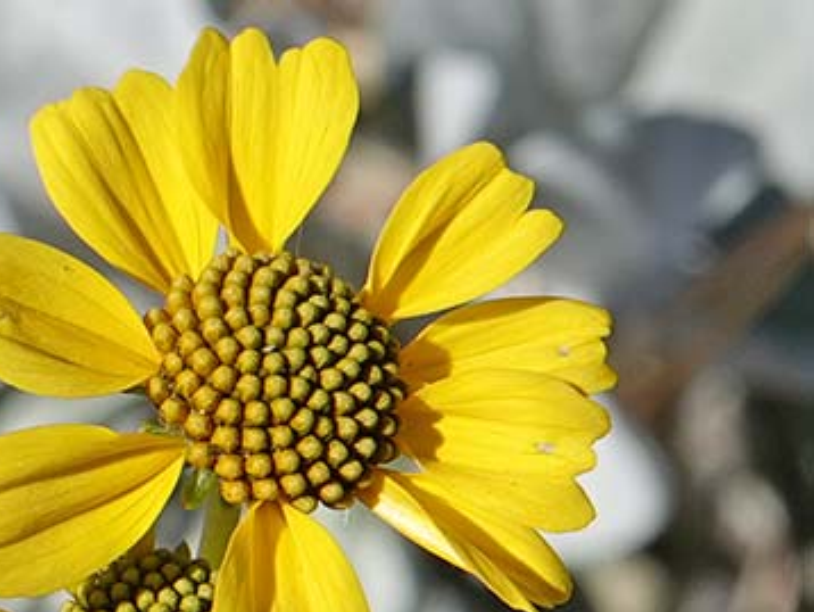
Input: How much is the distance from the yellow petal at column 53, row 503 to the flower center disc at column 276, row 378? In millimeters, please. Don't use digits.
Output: Thirteen millimetres.
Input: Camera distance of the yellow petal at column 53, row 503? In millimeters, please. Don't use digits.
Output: One hundred nineteen millimetres.
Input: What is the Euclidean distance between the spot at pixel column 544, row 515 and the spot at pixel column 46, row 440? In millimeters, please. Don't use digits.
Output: Twenty-three millimetres.
